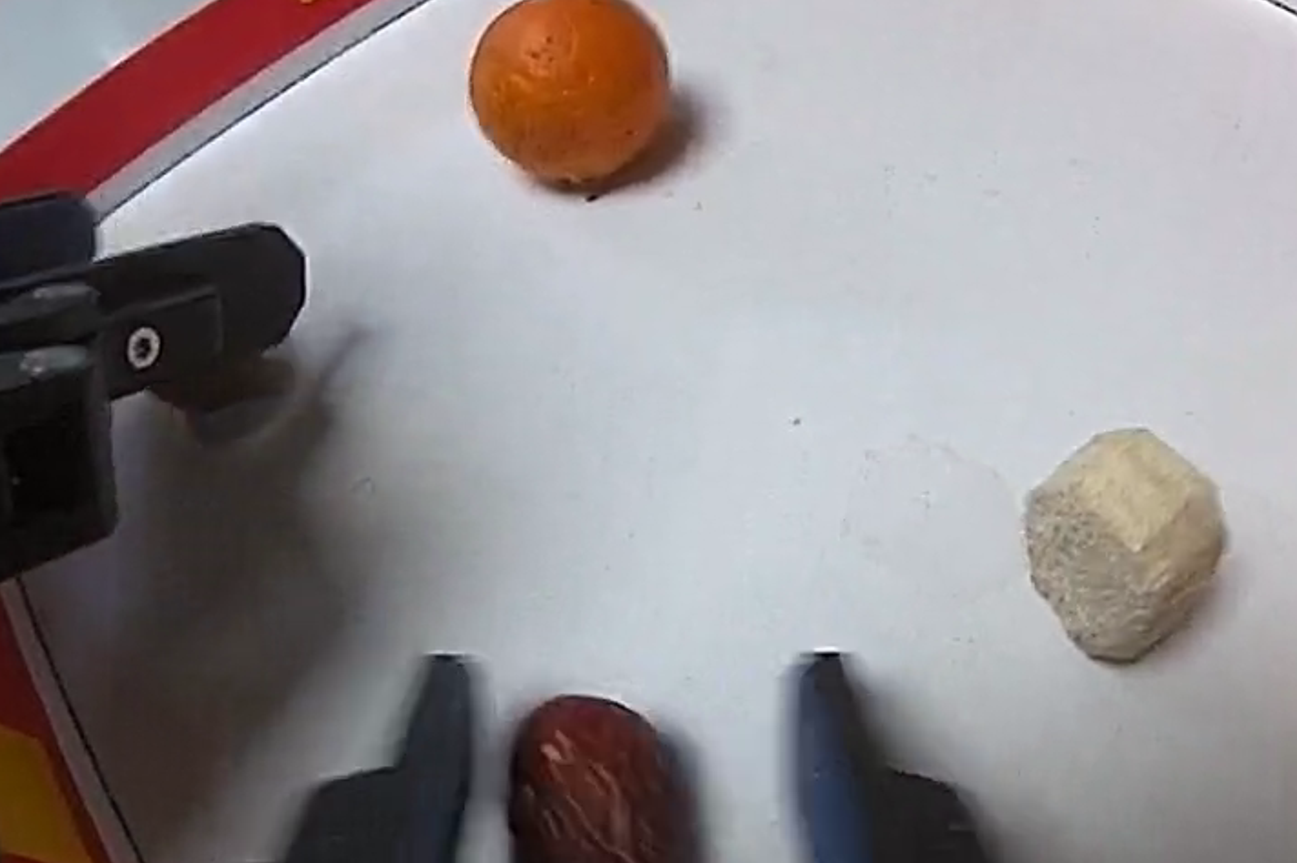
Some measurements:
Going left to right through the image, is the beige chunk at (1124, 545) the first of the beige chunk at (1124, 545) and the large orange at (569, 82) you would count?
(A) no (B) yes
A
A sideways reach starts at the wrinkled red date at (598, 840) and ends at the beige chunk at (1124, 545). Which image direction is that, right or left?
(A) right (B) left
A
